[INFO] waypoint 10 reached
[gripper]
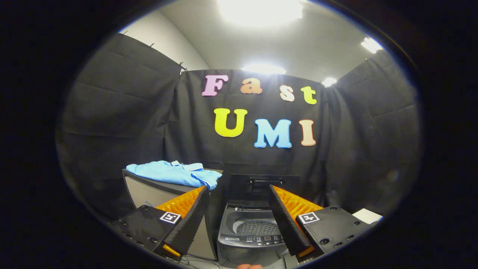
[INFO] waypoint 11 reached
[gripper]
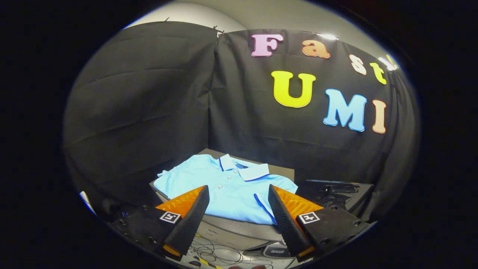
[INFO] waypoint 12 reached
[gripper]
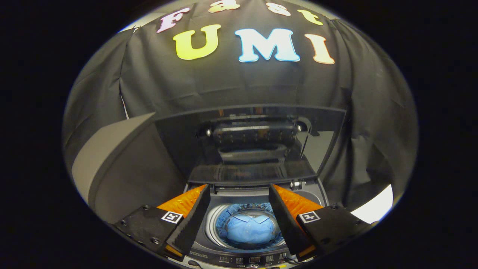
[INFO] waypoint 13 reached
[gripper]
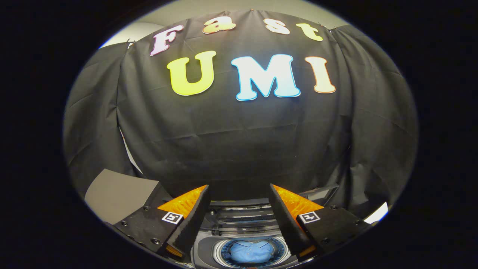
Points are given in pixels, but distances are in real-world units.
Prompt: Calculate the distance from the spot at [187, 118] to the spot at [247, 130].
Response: 35 cm

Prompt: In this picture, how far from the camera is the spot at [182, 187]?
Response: 76 cm

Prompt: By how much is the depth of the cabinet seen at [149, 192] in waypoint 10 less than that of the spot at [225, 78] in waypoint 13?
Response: 29 cm

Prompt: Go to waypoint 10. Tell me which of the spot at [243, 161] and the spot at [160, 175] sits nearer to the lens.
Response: the spot at [160, 175]

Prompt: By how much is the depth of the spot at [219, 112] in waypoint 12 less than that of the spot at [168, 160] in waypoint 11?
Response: 53 cm

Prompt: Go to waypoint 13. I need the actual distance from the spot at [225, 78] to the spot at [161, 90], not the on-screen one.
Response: 40 cm

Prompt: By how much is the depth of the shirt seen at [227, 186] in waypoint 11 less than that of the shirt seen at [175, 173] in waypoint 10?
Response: 8 cm

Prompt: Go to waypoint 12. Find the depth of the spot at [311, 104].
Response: 62 cm

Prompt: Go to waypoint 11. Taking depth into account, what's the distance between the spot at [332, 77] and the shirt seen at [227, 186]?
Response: 93 cm

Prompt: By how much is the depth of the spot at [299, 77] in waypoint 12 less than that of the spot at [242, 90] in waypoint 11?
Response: 27 cm

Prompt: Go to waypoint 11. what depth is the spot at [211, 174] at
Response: 32 cm

